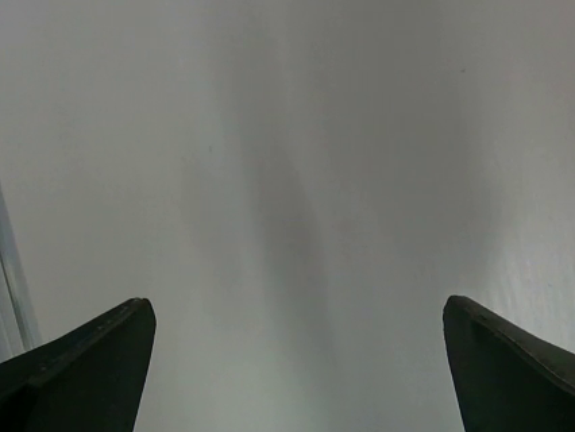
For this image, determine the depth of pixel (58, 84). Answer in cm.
29.6cm
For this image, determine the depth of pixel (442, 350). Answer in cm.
25.3cm
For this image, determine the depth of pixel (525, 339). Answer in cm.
10.5cm
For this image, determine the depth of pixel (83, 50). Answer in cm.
29.1cm
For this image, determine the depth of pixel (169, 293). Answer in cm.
28.9cm
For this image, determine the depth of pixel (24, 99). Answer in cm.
30.3cm
